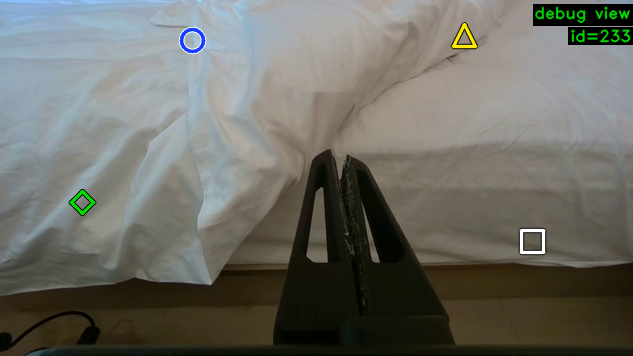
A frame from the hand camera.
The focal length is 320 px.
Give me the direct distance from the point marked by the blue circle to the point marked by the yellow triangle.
422 mm
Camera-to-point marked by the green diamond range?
359 mm
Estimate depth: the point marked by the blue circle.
477 mm
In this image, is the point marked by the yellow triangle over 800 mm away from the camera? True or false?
false
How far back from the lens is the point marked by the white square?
491 mm
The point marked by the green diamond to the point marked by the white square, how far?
614 mm
